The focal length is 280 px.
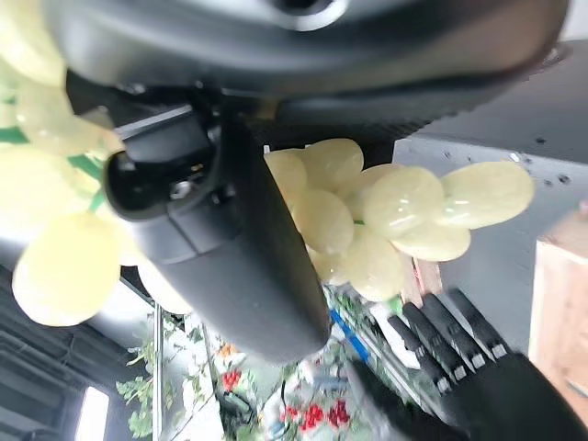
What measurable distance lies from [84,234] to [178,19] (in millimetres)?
78

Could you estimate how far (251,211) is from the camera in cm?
6.1

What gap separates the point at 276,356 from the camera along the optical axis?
9.0 cm

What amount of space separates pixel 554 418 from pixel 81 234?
31.1cm

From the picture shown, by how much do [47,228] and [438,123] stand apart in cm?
48.5

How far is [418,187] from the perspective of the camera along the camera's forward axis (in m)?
0.101

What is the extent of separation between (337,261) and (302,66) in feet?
0.241

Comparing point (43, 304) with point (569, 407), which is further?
point (569, 407)

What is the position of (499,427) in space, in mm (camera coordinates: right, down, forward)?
(161, 153, 209)

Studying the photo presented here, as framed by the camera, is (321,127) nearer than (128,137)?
No

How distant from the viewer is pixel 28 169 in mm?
82

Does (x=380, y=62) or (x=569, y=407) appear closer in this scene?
(x=380, y=62)

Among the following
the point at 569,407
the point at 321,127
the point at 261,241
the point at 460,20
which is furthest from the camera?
the point at 569,407

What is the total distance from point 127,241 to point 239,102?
0.066 metres

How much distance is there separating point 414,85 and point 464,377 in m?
0.292

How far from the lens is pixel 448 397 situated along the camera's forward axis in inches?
10.00

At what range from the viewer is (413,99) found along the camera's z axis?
0.063 metres

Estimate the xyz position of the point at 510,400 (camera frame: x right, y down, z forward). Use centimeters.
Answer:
(17.5, 13.6, 21.7)

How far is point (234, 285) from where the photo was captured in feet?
0.216

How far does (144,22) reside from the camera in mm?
42

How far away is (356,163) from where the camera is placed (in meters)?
0.115

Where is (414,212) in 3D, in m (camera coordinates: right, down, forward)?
(0.047, -0.007, 0.104)

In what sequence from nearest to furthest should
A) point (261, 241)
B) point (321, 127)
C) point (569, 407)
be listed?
point (261, 241) → point (321, 127) → point (569, 407)
